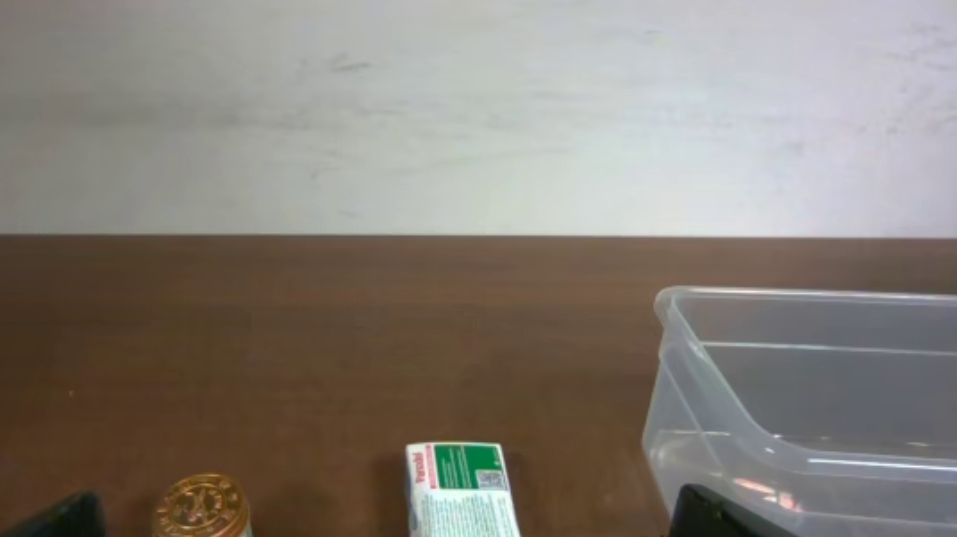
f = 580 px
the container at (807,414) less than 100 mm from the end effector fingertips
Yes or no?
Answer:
No
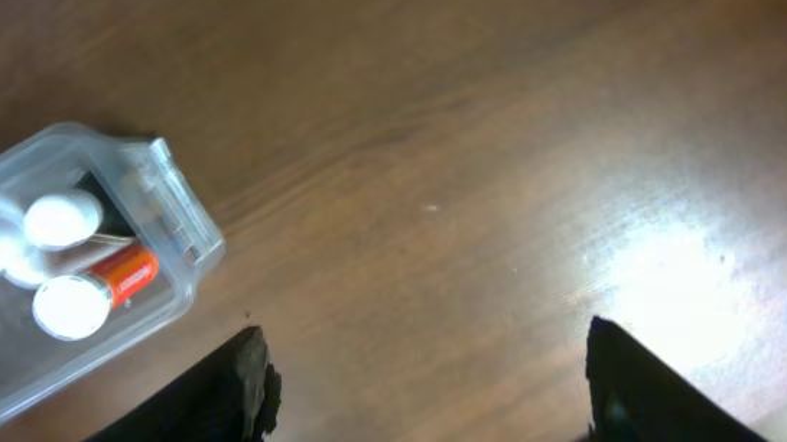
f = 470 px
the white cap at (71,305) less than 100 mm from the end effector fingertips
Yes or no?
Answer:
No
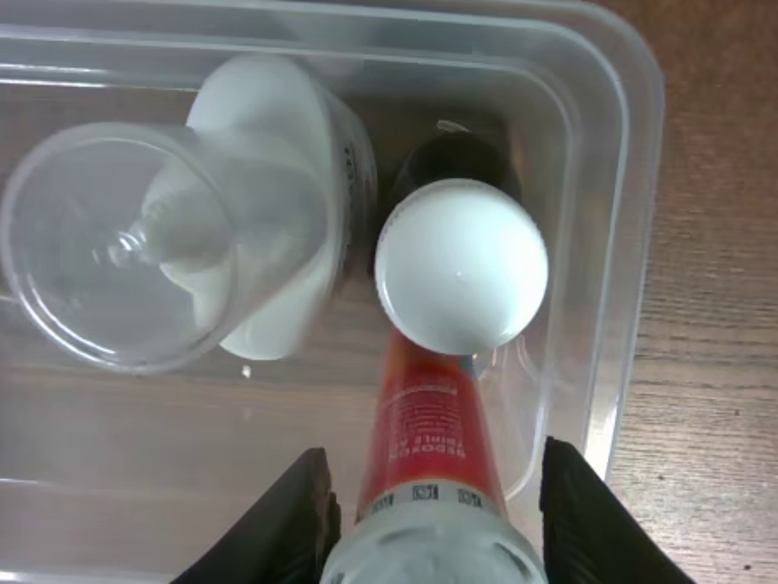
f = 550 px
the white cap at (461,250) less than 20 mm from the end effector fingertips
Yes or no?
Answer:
No
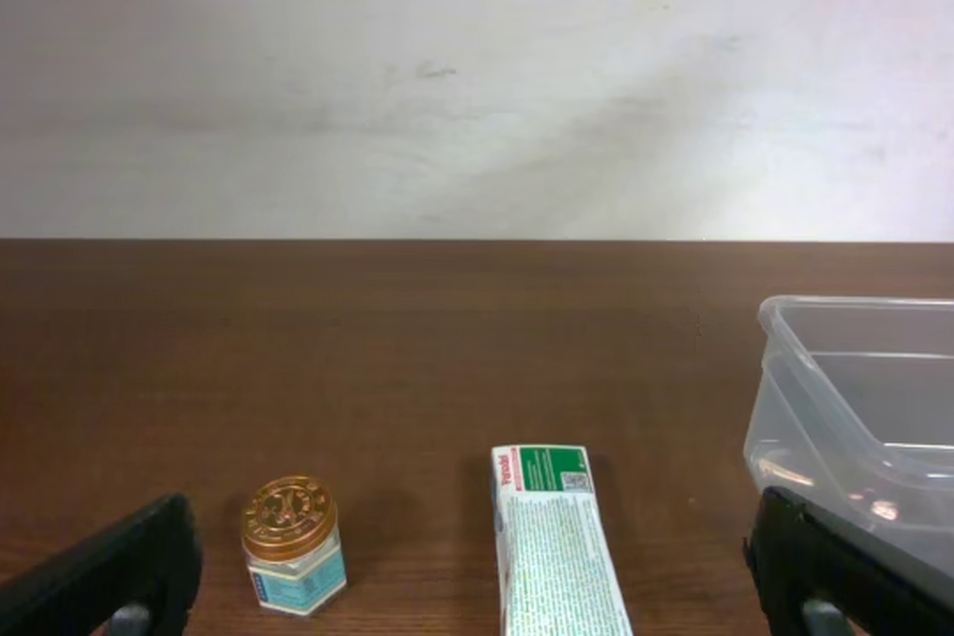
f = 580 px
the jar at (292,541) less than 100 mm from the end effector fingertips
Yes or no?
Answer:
No
